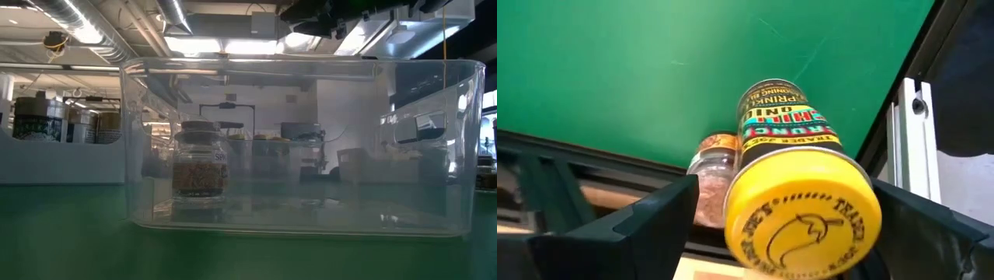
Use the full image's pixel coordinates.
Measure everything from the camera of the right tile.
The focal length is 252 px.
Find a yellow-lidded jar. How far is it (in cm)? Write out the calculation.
Pixel: (803, 210)
Edges: (735, 173), (874, 193)
Size in pixels = √((874 - 735)² + (193 - 173)²) = 140 px
Physical size ≈ 4.4 cm
Distance = focal length × physical size / size in pixels = 252 × 4.4 / 140 = 7.9 cm
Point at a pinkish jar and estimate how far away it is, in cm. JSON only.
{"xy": [714, 168], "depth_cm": 14.1}
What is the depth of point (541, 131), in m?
0.180
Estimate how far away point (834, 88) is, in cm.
17.1
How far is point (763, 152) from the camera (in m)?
0.086
